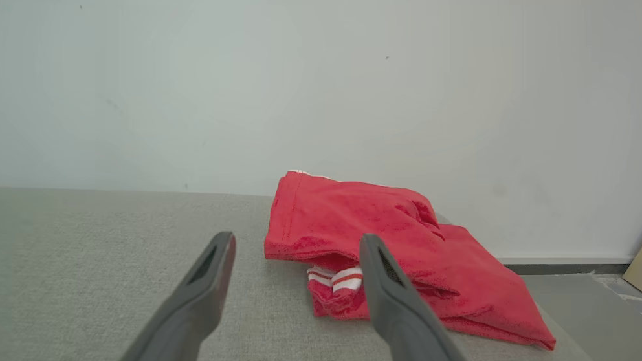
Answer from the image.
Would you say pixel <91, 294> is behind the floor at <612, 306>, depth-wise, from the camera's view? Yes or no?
No

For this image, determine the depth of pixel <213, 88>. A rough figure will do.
61 cm

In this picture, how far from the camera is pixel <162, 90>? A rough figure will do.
59 cm

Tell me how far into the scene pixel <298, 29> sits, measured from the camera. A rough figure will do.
59 cm

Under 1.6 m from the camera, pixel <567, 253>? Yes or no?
Yes

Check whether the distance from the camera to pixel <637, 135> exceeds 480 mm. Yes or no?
Yes

